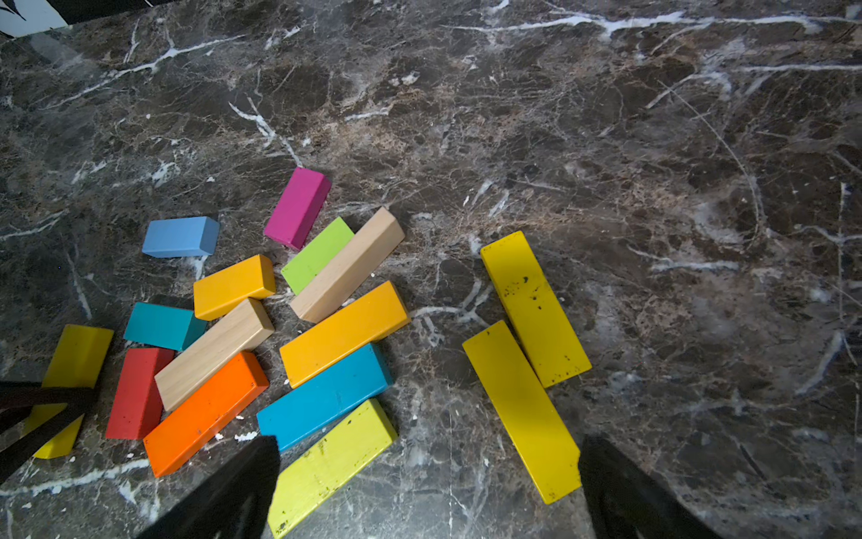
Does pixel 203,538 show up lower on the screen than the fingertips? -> Yes
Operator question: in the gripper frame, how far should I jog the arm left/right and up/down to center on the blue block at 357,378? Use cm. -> 4.6 cm to the left / 5.7 cm down
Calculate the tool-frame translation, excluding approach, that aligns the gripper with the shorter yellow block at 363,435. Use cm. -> 4.0 cm to the left / 7.8 cm down
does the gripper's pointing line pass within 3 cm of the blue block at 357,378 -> No
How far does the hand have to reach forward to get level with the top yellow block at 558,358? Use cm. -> 7.8 cm
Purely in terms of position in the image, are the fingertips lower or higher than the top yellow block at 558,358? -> Lower
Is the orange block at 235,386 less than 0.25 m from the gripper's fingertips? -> Yes
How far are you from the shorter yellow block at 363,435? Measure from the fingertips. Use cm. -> 10.9 cm
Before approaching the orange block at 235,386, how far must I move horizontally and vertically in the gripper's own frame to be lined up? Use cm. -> 13.7 cm to the left / 7.3 cm down
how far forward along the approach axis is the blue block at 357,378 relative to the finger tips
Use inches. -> 3.4 in
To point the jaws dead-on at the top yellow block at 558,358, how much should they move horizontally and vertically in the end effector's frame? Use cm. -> 7.7 cm to the right / 3.2 cm down
